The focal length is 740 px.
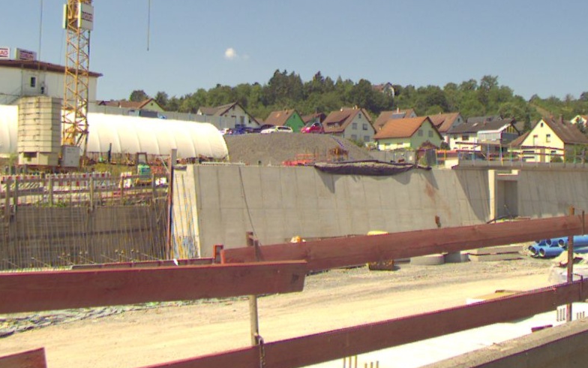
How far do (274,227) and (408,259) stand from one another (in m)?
8.09

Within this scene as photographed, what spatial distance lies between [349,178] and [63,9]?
21184 millimetres

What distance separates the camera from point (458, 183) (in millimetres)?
46815

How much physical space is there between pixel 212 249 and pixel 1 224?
895cm

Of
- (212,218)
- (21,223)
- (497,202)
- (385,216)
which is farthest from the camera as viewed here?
(497,202)

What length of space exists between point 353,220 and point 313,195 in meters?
3.02

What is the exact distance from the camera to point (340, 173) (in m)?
39.6

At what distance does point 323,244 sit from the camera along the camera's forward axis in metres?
35.8

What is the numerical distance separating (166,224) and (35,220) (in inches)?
262

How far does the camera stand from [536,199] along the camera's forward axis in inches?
2085

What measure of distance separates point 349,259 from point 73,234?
12.4 m

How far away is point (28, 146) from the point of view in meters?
42.9

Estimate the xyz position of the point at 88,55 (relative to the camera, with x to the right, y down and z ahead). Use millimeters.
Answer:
(-13168, -7825, 46516)

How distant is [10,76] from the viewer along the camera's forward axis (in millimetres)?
77358

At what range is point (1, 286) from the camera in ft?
82.4

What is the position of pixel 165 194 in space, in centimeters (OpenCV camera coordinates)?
(-631, 46, 3625)

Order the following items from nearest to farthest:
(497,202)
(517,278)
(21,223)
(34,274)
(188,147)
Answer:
(517,278) → (34,274) → (21,223) → (497,202) → (188,147)

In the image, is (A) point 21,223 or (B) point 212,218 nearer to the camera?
(A) point 21,223

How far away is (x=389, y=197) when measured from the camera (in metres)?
42.0

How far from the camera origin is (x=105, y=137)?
64.4 m

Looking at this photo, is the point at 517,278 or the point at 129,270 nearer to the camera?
the point at 517,278

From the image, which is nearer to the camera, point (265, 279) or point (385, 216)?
point (265, 279)

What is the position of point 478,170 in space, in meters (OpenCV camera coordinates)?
(11.75, -0.90, 48.47)
